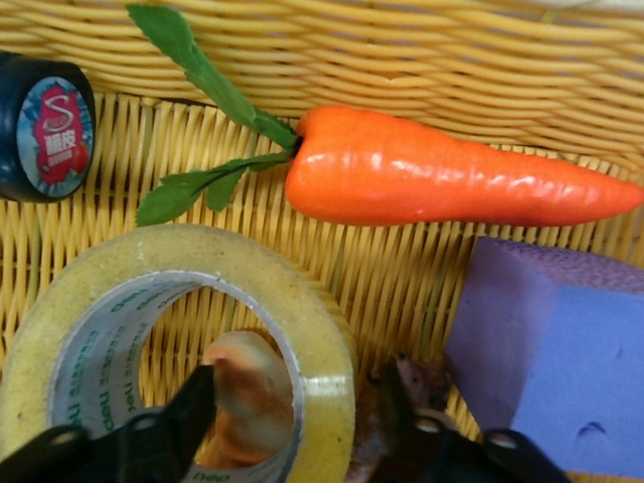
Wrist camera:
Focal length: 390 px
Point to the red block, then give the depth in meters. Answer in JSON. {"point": null, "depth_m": null}
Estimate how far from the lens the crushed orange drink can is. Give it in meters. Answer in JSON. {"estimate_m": null}
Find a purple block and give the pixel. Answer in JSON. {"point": [562, 373]}
